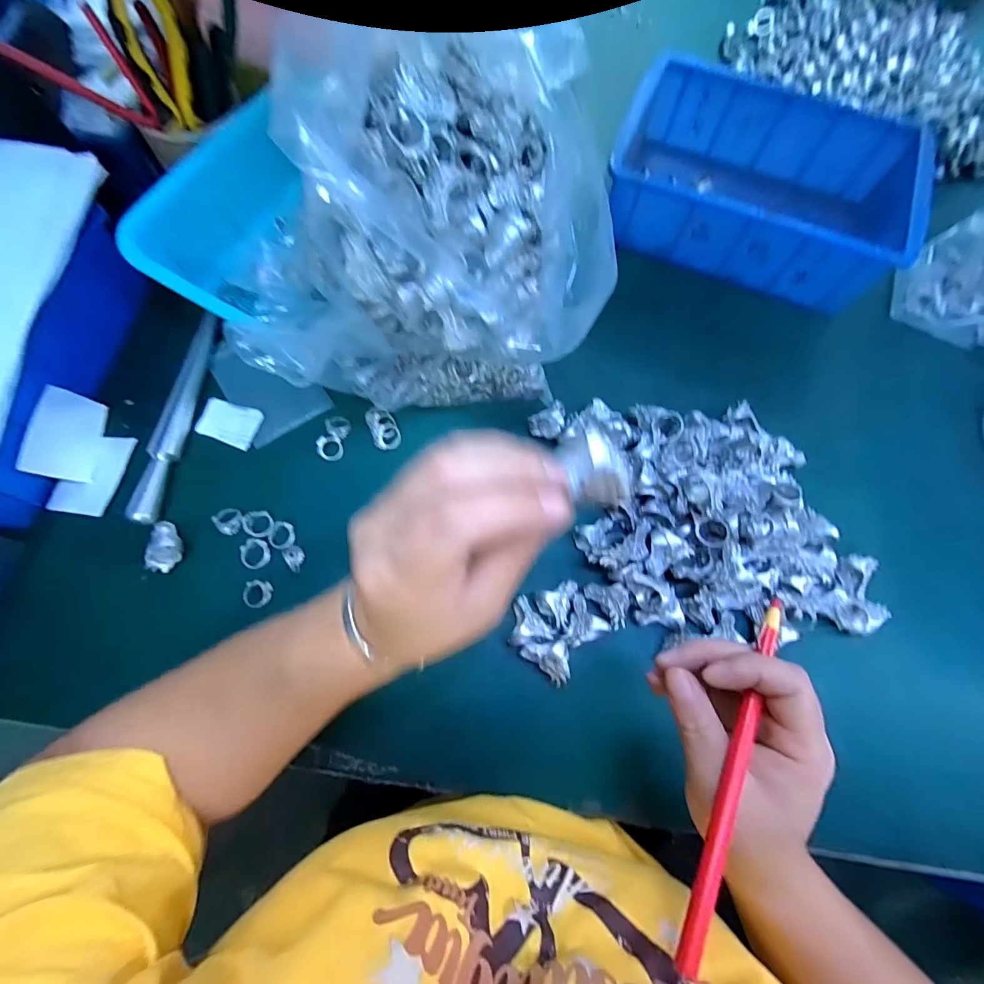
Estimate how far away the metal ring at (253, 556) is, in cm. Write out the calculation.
Edges: (255, 538), (255, 570)
Real size ≈ 2.7 cm
Size in pixels = 570 - 538 = 32 px
Focal length ≈ 440 px
Distance = focal length · real size / size in pixels = 440 · 2.7 / 32 = 37.1 cm
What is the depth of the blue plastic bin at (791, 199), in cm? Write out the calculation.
Edges: (616, 141), (925, 236)
Real size ≈ 34.9 cm
Size in pixels = √((925 - 616)² + (236 - 141)²) = 323 px
Distance = focal length · real size / size in pixels = 440 · 34.9 / 323 = 47.5 cm
